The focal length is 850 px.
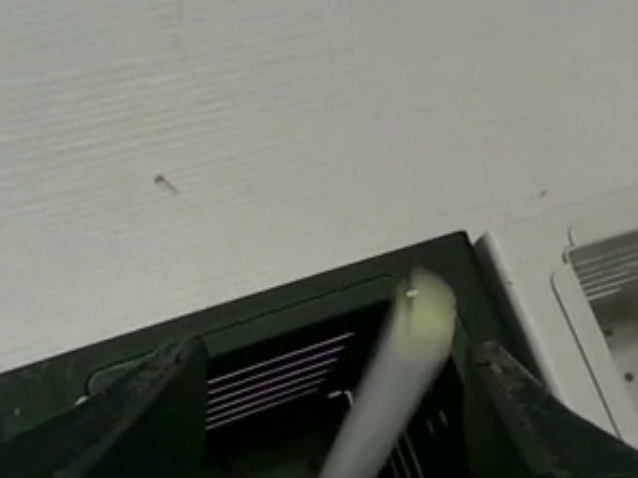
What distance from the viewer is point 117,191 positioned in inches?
12.76

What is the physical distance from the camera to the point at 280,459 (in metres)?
0.282

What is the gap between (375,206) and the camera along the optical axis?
33.5cm

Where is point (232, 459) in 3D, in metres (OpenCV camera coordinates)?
(-0.028, 0.073, 0.281)

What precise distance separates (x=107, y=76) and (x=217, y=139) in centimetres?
5.1

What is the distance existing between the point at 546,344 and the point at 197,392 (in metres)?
0.083

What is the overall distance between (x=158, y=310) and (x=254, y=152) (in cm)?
7.3

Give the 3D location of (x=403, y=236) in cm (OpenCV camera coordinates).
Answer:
(3.3, -0.1, 33.1)

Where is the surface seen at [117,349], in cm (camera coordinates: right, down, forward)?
(-4.0, 2.2, 17.2)

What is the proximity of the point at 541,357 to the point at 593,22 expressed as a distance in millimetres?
246

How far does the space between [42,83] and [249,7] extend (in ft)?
0.296

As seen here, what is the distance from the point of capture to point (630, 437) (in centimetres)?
17.7

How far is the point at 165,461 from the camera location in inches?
4.55

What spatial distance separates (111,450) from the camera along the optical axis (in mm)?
94

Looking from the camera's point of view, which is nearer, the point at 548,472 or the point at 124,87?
the point at 548,472

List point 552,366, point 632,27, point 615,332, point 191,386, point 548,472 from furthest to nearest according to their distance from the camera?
point 632,27
point 615,332
point 552,366
point 191,386
point 548,472

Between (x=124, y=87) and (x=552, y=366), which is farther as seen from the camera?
(x=124, y=87)

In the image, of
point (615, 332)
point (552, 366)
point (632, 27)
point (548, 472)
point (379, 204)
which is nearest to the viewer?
point (548, 472)

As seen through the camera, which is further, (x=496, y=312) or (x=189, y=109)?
(x=189, y=109)

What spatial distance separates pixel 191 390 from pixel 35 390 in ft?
0.164

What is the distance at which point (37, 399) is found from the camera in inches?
6.57

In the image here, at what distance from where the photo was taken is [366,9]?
1.209 ft

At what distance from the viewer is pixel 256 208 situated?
0.328 metres
